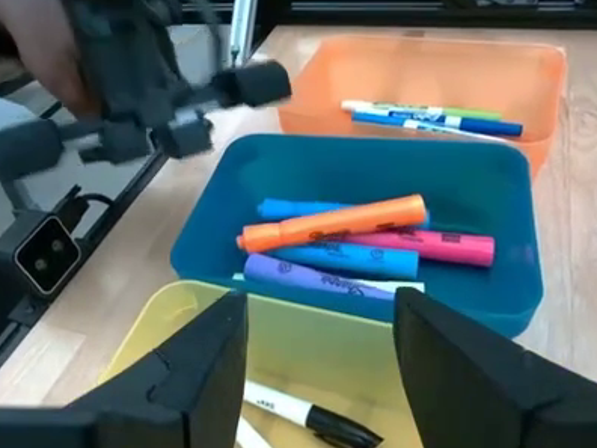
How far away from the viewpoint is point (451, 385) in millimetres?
79

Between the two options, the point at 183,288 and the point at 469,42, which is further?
the point at 469,42

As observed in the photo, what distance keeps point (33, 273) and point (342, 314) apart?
217 millimetres

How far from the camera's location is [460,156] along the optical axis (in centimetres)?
29.3

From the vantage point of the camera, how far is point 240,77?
284 mm

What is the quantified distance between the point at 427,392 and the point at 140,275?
291 millimetres

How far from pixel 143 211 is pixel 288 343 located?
0.200 m

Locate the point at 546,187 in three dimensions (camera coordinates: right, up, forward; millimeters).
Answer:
(179, 26, 361)

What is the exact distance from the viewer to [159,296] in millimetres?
244

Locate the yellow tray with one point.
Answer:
(281, 328)

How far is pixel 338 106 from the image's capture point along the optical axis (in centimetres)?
46.6

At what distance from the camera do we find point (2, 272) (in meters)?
0.309

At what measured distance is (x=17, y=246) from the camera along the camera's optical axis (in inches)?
11.97

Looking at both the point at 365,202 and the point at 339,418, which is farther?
the point at 365,202

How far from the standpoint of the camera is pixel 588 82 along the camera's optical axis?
0.445 m

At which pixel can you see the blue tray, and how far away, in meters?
(365, 237), 0.314 meters

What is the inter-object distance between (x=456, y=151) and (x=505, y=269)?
0.249 feet

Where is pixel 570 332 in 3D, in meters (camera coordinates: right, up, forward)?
(0.151, -0.060, 0.278)

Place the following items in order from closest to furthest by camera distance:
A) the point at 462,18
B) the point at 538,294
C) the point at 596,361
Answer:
the point at 538,294
the point at 596,361
the point at 462,18
